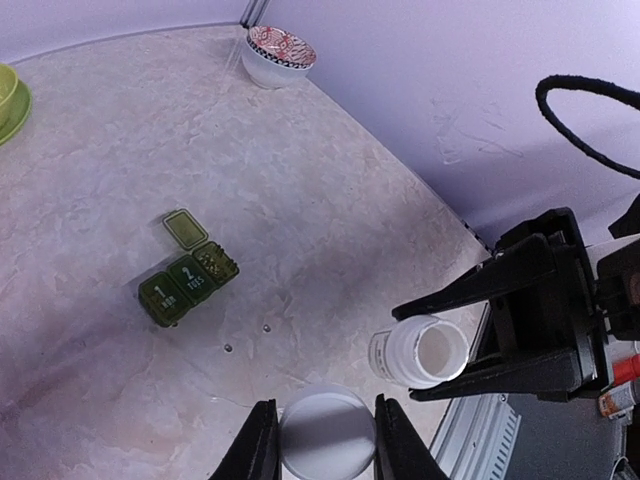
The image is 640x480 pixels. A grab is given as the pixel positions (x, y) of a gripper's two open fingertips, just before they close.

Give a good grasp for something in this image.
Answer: [[155, 264], [245, 288]]

